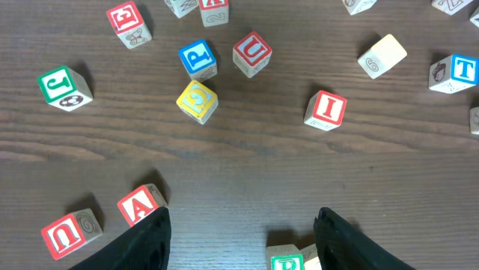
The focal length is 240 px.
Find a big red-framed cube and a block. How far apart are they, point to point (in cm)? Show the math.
Big red-framed cube: at (326, 106), depth ~ 24.5 cm
Block: at (75, 229), depth ~ 21.6 cm
Difference across the image ~ 26.0 cm
Depth difference = 24.5 - 21.6 = 2.9 cm
Distance = sqrt(difference across the image**2 + depth difference**2) = sqrt(26.0**2 + 2.9**2) = 26.2 cm
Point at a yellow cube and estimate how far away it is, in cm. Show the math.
Pixel: (197, 101)
Edge pixels: (188, 114), (208, 88)
Apparent span = sqrt((208 - 188)**2 + (114 - 88)**2) = 33 px
Physical span ~ 3.2 cm
Distance = focal length * physical span / apparent span = 240 * 3.2 / 33 = 23.3 cm
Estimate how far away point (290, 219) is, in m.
0.256
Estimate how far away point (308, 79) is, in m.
0.280
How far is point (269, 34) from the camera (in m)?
0.285
